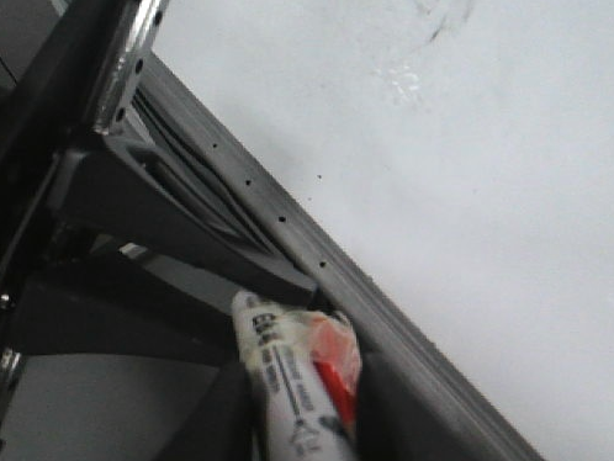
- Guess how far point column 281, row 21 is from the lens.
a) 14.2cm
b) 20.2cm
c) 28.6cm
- c
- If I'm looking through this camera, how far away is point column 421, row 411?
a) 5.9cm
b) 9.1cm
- b
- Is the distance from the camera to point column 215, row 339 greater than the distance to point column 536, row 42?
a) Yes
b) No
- b
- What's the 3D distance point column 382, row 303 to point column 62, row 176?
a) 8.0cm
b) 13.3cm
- b
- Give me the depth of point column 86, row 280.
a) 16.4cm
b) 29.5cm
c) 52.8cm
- a
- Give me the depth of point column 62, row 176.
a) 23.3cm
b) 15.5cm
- b
